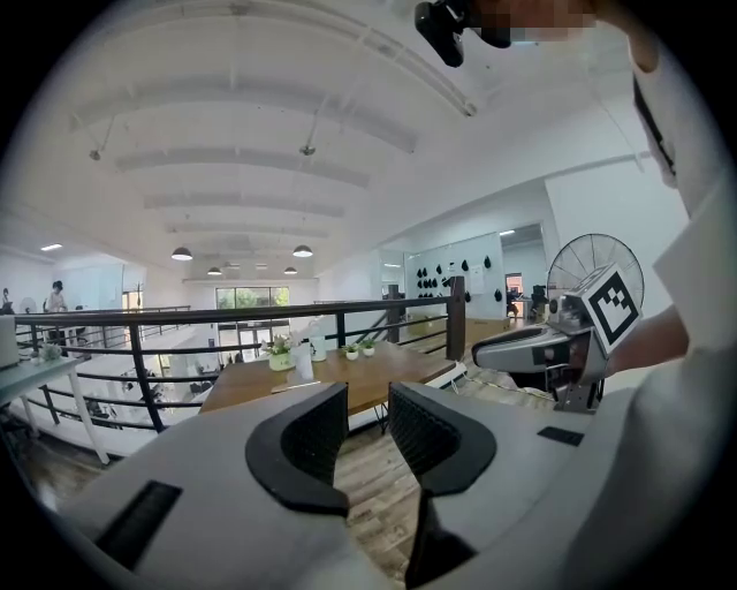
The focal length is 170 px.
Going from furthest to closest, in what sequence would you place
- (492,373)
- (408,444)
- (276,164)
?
(276,164)
(492,373)
(408,444)

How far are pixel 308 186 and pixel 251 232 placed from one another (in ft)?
7.842

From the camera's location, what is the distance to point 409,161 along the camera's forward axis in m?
2.608

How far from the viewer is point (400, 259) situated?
198.99 inches

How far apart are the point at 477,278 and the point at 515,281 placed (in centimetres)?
160.5

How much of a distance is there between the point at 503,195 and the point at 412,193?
1.460 metres

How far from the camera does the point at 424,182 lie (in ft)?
7.943

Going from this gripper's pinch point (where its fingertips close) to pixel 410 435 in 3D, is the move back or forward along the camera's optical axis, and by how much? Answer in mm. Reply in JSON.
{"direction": "back", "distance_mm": 35}

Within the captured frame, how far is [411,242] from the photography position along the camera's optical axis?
4.692 m

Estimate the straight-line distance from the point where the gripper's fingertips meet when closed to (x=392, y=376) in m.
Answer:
0.629

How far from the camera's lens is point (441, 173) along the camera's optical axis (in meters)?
2.136

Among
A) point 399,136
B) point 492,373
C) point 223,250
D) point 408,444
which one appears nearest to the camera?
point 408,444

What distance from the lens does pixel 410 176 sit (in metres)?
2.631

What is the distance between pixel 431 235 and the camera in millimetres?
4332

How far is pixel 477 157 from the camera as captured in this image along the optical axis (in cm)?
164.5

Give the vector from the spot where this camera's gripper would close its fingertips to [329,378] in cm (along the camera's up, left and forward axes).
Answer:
(-28.5, 16.9, 55.6)

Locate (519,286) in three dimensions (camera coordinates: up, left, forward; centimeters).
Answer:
(27.9, -415.7, 391.0)

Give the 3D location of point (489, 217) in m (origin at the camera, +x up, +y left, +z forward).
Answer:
(1.711, -2.602, 3.114)

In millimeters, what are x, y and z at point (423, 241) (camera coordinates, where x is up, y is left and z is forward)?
(1532, -1502, 4593)

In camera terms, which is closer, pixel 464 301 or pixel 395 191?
pixel 464 301

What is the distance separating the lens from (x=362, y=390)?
57.3 cm

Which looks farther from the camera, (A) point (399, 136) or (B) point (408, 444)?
(A) point (399, 136)

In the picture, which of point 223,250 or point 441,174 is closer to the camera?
point 441,174

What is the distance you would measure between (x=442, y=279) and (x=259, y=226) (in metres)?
5.421

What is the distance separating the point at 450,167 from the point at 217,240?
6.363m

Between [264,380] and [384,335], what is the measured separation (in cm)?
277.7

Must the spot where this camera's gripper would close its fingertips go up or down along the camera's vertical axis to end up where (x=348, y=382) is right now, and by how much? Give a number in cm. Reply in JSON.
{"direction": "down", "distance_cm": 28.3}
